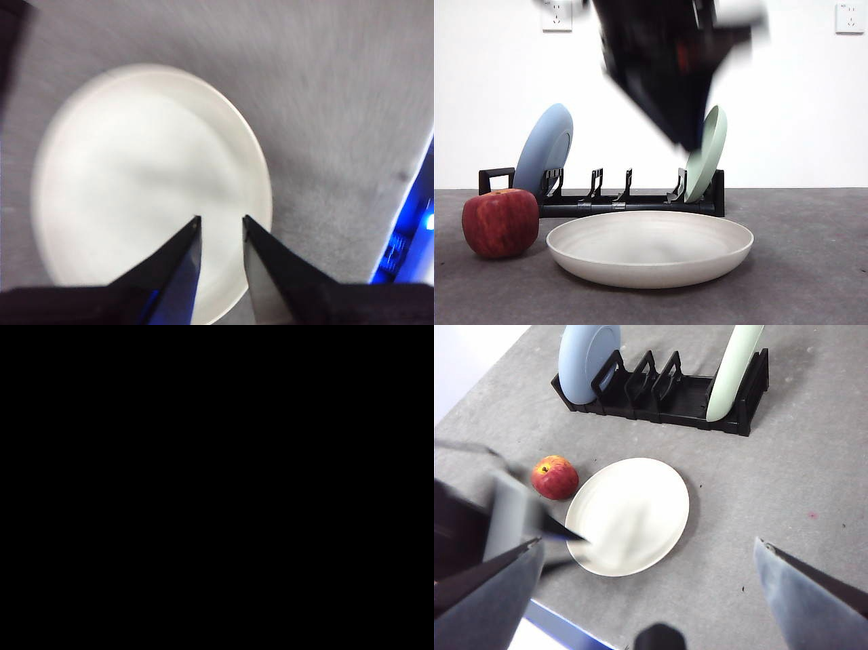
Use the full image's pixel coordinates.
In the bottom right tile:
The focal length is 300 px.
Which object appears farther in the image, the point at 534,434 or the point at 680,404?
the point at 534,434

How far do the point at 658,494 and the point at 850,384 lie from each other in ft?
1.161

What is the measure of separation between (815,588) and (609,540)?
1.351ft

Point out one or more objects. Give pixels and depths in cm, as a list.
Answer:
- apple (555,477): 50.1 cm
- plate rack (665,392): 57.8 cm
- table (786,481): 43.5 cm
- yellow plate (631,515): 48.4 cm

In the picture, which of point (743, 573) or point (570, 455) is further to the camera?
point (570, 455)

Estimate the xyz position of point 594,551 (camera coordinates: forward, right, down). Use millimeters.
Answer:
(469, -96, 100)

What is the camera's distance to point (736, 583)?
384 millimetres

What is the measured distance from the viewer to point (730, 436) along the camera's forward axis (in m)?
0.509

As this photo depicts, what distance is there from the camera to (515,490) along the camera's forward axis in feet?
0.787

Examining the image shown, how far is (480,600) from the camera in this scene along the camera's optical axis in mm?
73

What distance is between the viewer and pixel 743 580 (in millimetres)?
384

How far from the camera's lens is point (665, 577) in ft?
1.362

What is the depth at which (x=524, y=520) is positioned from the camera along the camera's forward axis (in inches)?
9.06

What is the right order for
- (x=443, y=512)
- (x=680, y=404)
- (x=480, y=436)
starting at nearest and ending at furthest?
(x=443, y=512) < (x=680, y=404) < (x=480, y=436)

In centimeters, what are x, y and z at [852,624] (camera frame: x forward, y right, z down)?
(6.6, 4.3, 3.0)

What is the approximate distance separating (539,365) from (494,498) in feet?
2.296

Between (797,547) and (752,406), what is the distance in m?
0.234

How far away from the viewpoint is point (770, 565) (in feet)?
0.324
